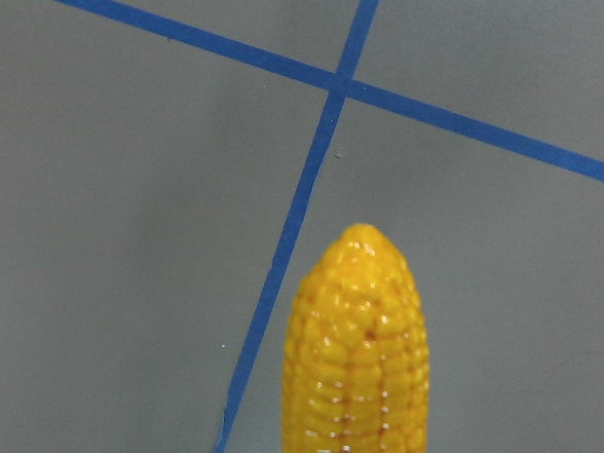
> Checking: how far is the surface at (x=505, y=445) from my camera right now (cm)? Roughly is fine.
29 centimetres.
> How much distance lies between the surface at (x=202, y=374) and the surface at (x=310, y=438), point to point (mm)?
177 millimetres.
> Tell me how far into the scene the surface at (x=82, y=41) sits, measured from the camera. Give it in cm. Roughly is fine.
28 centimetres.
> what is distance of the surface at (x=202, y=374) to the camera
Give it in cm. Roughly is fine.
30 centimetres.
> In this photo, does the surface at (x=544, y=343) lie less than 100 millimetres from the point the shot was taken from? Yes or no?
No.
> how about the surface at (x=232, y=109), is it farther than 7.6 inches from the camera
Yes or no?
Yes.
